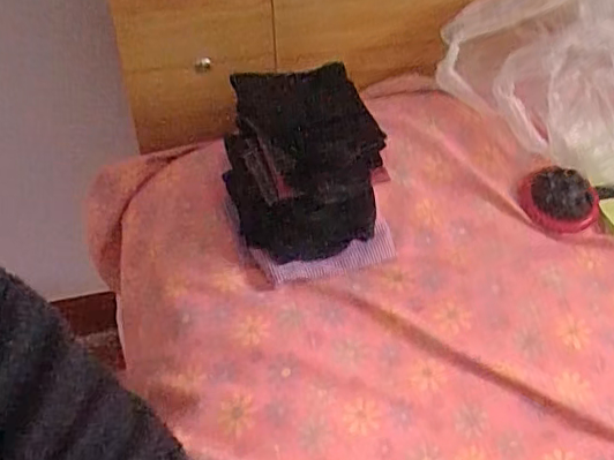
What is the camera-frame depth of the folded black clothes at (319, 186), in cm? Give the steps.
Edge pixels: (310, 69), (310, 279)
Real span across the line of sight: about 18.9 cm
Apparent span = 279 - 69 = 210 px
Focal length: about 660 px
Depth = focal length * real span / apparent span = 660 * 18.9 / 210 = 59.4 cm
